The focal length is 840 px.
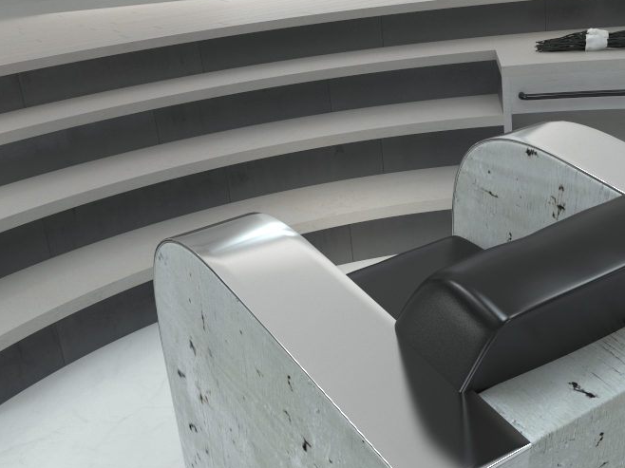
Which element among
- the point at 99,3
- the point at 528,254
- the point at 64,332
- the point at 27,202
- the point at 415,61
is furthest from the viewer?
the point at 99,3

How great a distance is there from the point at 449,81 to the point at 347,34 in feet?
1.76

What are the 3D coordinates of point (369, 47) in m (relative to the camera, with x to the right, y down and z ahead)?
(0.24, -0.80, 3.57)

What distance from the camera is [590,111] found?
10.1 ft

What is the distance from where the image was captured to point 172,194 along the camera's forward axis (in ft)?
9.30

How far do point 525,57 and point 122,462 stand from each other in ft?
6.52

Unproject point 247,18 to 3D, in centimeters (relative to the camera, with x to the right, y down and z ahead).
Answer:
(-28, -94, 364)

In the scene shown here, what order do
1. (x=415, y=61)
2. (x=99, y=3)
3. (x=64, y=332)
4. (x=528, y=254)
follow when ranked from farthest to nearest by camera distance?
(x=99, y=3) → (x=415, y=61) → (x=64, y=332) → (x=528, y=254)

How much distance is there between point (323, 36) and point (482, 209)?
2037mm

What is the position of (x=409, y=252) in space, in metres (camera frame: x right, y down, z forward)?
(0.19, 0.04, 1.67)

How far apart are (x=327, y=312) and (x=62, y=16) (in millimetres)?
4232

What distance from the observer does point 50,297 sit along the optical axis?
92.5 inches

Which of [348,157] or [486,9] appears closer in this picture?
[348,157]

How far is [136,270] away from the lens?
2.47 meters

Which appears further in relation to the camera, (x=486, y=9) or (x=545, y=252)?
(x=486, y=9)

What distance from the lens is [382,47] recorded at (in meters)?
3.56

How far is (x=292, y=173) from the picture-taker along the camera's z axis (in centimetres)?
298

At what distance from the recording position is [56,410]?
213cm

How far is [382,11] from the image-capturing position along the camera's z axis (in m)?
3.52

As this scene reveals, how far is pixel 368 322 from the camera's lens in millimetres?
1071

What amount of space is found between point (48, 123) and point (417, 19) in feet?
5.20

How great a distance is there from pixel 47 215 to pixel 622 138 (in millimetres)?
2031

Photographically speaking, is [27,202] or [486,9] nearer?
[27,202]
